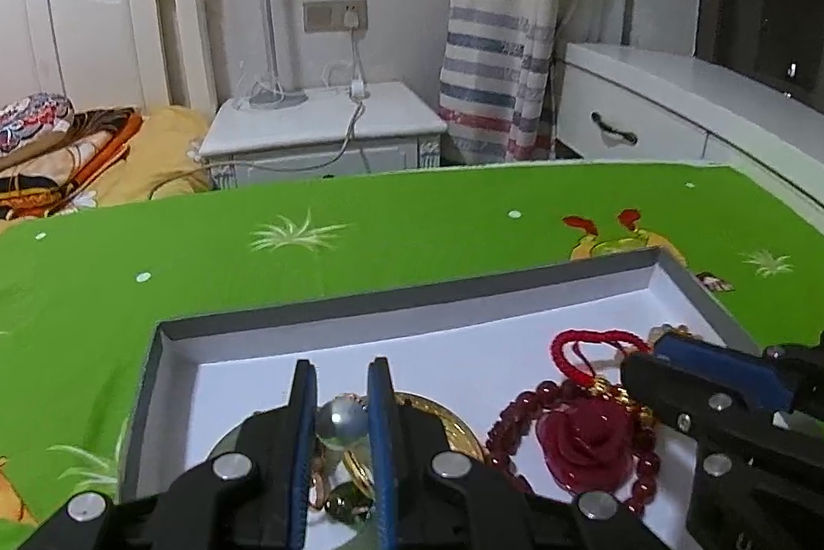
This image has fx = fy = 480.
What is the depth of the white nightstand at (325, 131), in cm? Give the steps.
Real size: about 52.2 cm
Endpoints: (201, 144), (441, 120)
Size in the image = sqrt((441 - 201)^2 + (144 - 120)^2) = 241 px
Distance from the camera = focal length * real size / size in the image = 480 * 52.2 / 241 = 104.0 cm
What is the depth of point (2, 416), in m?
0.203
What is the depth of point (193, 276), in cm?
30.5
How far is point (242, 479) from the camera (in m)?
0.070
